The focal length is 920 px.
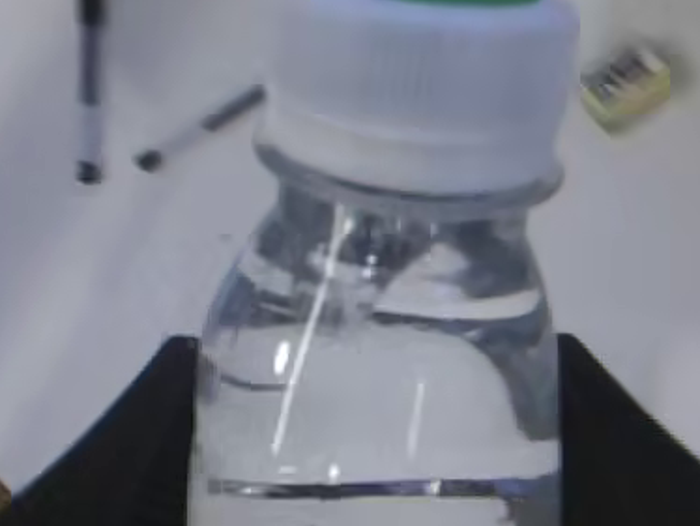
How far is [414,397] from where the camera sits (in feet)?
0.350

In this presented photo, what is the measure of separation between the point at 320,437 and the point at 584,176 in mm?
261

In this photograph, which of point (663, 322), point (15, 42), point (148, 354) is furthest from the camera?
point (15, 42)

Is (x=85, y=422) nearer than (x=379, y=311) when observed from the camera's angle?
No

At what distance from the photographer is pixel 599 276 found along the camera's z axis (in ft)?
1.099

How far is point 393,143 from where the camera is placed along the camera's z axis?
0.338 ft

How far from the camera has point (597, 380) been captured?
0.337ft

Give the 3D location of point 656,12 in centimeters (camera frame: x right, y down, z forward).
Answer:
(11.8, -9.7, 34.5)

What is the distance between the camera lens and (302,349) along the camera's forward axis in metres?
0.108

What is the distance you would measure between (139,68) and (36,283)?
115mm

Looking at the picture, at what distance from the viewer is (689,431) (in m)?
0.312

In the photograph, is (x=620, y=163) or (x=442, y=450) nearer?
(x=442, y=450)

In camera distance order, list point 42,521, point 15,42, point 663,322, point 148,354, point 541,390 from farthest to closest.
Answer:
point 15,42 > point 148,354 > point 663,322 > point 541,390 > point 42,521

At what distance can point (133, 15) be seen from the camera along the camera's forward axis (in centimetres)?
46.1

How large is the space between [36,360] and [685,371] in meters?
0.288

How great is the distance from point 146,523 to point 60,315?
0.374m

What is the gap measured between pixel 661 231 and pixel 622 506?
26.6 cm

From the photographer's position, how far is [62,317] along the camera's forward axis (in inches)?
17.29

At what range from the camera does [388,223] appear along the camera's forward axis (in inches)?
4.15

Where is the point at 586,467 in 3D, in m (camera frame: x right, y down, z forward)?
(0.022, 0.019, 0.089)

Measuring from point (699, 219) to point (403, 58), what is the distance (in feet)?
0.827

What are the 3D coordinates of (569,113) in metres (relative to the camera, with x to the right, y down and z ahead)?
(0.086, -0.058, 0.352)
